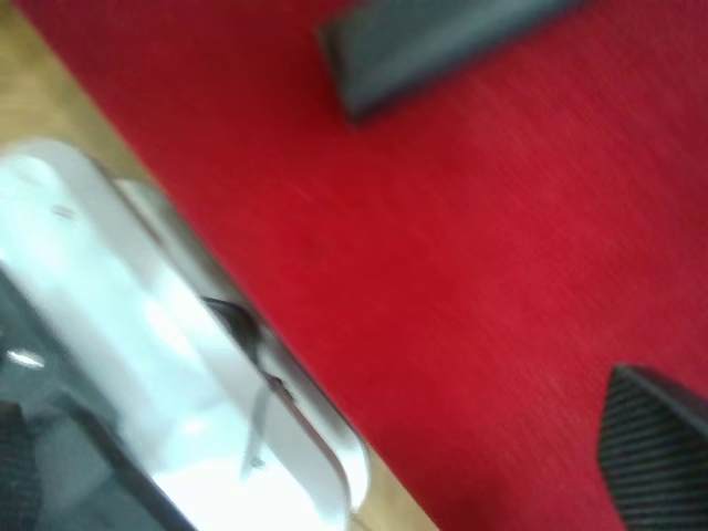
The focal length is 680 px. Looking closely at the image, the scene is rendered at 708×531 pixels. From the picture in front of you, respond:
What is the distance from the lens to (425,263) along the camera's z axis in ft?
1.305

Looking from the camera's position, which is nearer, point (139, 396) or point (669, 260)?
point (669, 260)

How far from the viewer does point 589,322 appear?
0.385 m

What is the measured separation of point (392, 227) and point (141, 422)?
1.046ft

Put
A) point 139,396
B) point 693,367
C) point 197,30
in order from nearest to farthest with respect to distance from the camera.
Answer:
1. point 693,367
2. point 197,30
3. point 139,396

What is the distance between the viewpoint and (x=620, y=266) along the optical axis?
15.17 inches

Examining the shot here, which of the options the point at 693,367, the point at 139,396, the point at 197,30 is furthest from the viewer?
the point at 139,396

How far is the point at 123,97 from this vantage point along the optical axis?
1.401ft

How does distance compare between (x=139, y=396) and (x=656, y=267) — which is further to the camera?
(x=139, y=396)

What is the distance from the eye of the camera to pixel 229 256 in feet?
1.348

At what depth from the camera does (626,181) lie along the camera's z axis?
0.389m

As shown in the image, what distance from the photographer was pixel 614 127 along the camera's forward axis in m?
0.392

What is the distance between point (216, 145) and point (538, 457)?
0.264 meters

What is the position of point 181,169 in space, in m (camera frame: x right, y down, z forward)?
(-0.110, -0.068, 0.419)

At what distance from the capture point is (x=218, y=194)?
415 mm

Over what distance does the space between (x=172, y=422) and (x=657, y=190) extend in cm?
42.4

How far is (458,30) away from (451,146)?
6.4 cm

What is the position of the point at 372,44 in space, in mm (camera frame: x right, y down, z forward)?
(6, -132, 383)

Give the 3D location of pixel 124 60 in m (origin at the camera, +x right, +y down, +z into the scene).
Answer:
(-0.148, -0.138, 0.429)

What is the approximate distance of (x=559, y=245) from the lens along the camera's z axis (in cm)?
39.0

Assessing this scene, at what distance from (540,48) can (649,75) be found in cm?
6.4

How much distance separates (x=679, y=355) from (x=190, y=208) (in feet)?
0.968

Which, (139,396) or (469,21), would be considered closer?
(469,21)
